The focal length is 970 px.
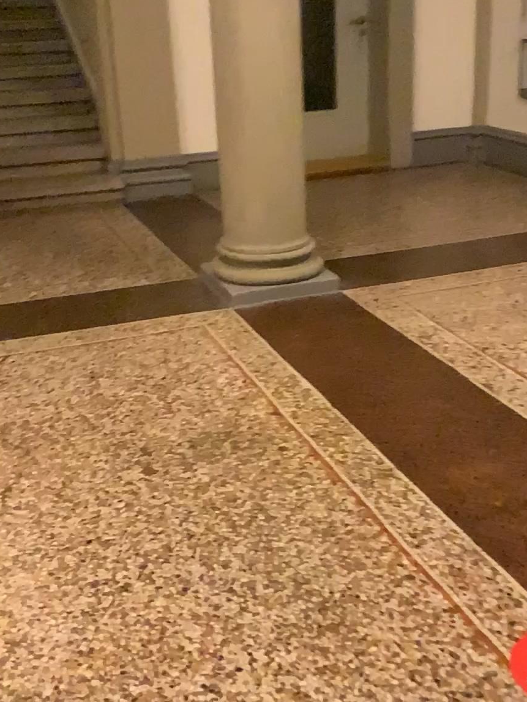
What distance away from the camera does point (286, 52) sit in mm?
4143

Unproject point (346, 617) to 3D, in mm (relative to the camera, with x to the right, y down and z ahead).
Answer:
(191, 613, 2227)

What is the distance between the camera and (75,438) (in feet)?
10.3

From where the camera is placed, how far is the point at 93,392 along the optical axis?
348 cm

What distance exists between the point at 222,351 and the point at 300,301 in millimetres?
661

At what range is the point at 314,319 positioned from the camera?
411cm

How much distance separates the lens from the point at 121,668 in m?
2.09

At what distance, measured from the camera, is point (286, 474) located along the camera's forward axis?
2866mm

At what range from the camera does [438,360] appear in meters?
3.64

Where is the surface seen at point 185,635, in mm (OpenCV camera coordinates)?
(-175, 641, 2187)

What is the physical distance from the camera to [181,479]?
9.38 feet

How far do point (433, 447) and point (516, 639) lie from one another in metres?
0.94

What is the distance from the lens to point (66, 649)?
215 cm

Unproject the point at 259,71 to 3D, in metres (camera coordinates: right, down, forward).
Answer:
(-0.02, -1.18, 4.12)
